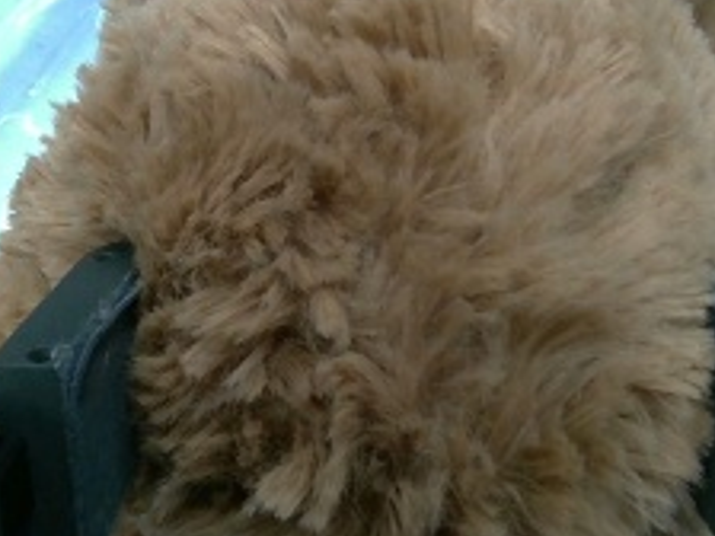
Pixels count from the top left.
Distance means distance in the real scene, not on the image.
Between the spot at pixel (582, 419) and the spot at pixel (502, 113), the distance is 0.04 metres.
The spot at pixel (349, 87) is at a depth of 0.08 metres.
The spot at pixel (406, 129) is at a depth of 0.08 metres.
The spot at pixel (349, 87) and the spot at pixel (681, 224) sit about 0.04 metres from each other.
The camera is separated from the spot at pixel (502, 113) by 0.08 metres.
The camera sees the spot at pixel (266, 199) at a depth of 0.08 metres.
